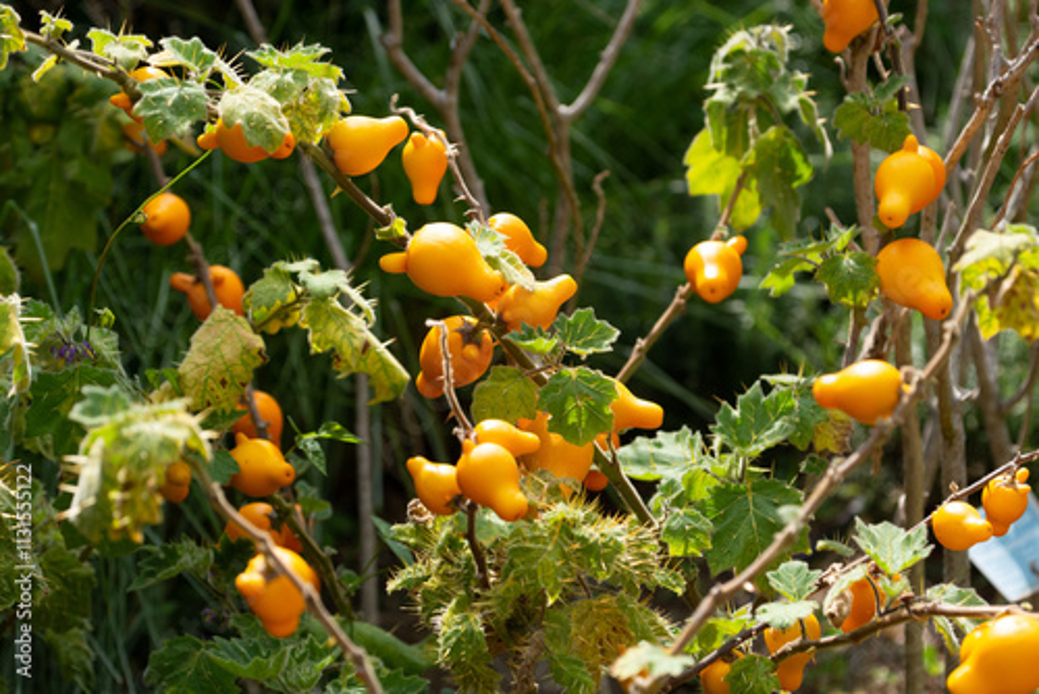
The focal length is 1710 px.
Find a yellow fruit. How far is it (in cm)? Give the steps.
Position in the image: (445, 264)
Edge pixels: (387, 254), (503, 283)
Apparent size = √((503 - 387)² + (283 - 254)²) = 120 px
True size ≈ 6.1 cm
Distance from the camera = focal length · true size / apparent size = 1710 · 6.1 / 120 = 86.9 cm
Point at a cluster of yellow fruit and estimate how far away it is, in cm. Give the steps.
Position in the image: (516, 458)
Edge pixels: (416, 493), (661, 410)
Apparent size = √((661 - 416)² + (493 - 410)²) = 259 px
True size ≈ 13.2 cm
Distance from the camera = focal length · true size / apparent size = 1710 · 13.2 / 259 = 87.2 cm
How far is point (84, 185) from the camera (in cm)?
132.7
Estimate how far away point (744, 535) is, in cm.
91.7
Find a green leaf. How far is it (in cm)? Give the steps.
Position in the image: (780, 175)
Edge pixels: (774, 125), (786, 237)
Apparent size = √((786 - 774)² + (237 - 125)²) = 113 px
True size ≈ 6.7 cm
Distance from the camera = focal length · true size / apparent size = 1710 · 6.7 / 113 = 101.4 cm
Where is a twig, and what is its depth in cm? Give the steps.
Position in the image: (821, 489)
Edge pixels: (676, 651), (967, 298)
Apparent size = √((967 - 676)² + (651 - 298)²) = 457 px
True size ≈ 19.9 cm
Distance from the camera = focal length · true size / apparent size = 1710 · 19.9 / 457 = 74.5 cm
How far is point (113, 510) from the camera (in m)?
0.731
